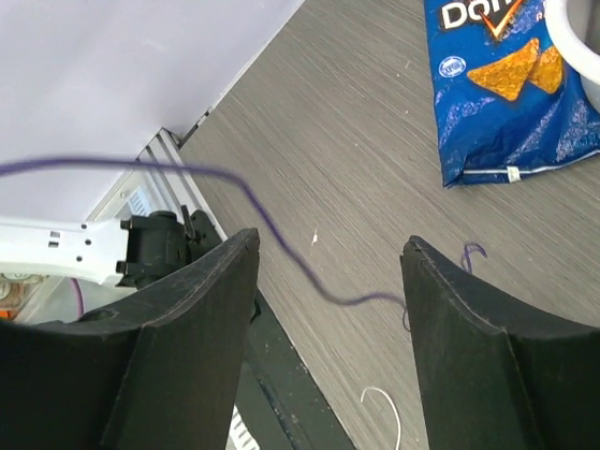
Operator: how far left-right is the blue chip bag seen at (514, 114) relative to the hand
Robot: Right by 17.3 centimetres
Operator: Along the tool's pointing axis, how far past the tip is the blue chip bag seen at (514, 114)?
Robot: 23.5 centimetres
